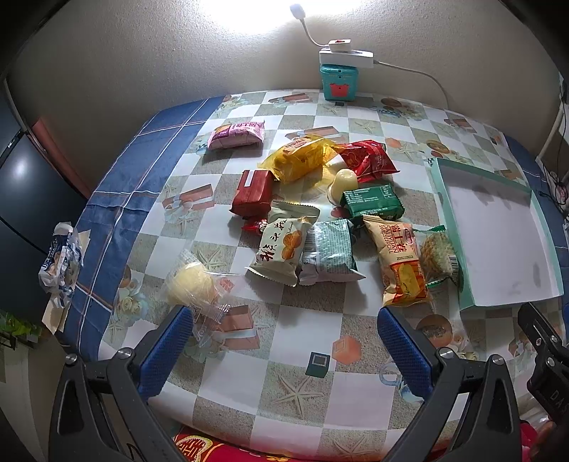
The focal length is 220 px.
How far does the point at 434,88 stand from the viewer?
34.1cm

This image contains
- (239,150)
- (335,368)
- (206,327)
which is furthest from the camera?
(239,150)

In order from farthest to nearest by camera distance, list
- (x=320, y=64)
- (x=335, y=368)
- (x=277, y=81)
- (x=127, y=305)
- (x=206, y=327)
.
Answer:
(x=277, y=81)
(x=320, y=64)
(x=127, y=305)
(x=206, y=327)
(x=335, y=368)

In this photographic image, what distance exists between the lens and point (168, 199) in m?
0.32

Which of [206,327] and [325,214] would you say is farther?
[325,214]

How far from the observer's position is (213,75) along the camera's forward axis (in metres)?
0.44

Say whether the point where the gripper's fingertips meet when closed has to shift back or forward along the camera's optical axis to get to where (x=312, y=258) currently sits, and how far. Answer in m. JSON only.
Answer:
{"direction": "forward", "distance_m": 0.084}

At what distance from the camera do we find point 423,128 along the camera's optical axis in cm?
33.9

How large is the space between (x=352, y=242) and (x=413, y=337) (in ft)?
0.57

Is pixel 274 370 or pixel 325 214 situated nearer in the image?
pixel 274 370

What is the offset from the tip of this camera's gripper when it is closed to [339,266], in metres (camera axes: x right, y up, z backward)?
(0.055, 0.013, -0.077)

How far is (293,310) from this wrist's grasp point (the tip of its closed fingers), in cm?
9.5

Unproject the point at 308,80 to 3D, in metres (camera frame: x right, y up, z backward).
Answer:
(0.061, 0.406, -0.429)

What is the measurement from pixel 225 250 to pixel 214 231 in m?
0.04

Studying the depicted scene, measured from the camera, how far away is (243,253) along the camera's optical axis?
257mm

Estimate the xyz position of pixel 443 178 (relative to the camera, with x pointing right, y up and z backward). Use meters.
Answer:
(0.254, 0.104, -0.266)

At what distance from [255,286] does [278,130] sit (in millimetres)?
287

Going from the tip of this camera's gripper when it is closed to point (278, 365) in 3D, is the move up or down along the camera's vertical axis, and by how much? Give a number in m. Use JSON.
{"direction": "down", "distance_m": 0.084}

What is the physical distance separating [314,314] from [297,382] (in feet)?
0.24

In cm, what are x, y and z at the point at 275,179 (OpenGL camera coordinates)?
(-1.1, 8.8, -29.0)

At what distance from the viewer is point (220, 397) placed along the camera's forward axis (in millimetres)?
176

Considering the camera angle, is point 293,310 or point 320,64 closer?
point 293,310

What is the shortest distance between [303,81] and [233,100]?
18.4 cm

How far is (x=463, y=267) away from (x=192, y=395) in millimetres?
330

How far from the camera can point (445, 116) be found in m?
0.35

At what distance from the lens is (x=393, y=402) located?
0.15 m

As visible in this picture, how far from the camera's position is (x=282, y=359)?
0.635 ft
